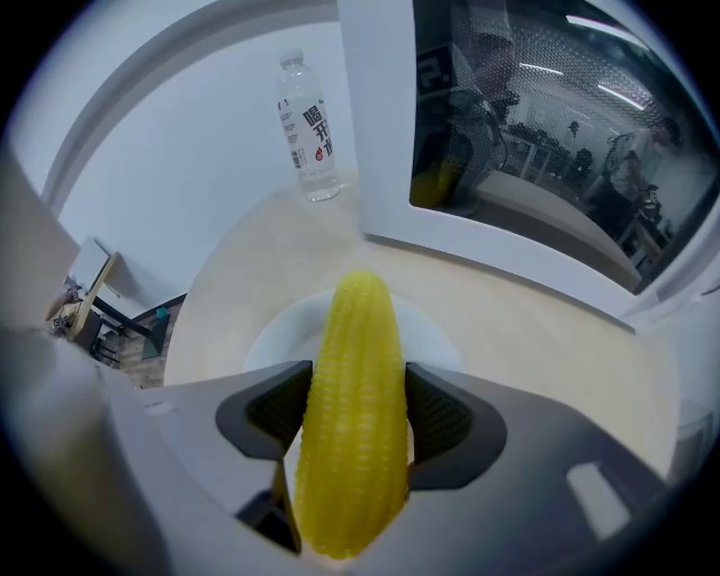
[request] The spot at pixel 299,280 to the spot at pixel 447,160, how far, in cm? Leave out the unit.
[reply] 16.6
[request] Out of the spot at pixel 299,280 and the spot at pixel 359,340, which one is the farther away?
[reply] spot at pixel 299,280
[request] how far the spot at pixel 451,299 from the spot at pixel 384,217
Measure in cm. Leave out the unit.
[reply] 9.9
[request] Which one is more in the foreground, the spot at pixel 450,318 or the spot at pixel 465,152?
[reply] spot at pixel 465,152
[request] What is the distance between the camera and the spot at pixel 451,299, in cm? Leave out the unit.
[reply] 14.1
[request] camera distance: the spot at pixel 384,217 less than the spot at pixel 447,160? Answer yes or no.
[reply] No.
